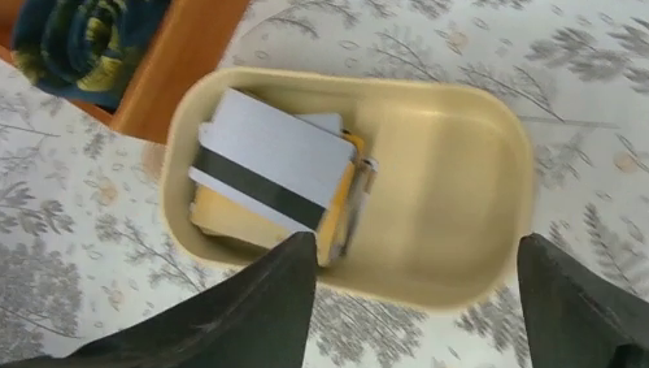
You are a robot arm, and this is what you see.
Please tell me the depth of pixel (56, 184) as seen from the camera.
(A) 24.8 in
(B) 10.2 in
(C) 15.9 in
C

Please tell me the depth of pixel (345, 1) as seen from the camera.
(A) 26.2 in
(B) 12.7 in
B

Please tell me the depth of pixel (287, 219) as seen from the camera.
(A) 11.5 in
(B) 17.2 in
A

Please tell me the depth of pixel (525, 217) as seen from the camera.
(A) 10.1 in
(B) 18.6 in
A

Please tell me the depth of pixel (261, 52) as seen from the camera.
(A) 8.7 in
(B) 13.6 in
B

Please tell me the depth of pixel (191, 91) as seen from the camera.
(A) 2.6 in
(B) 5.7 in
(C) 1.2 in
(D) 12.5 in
D

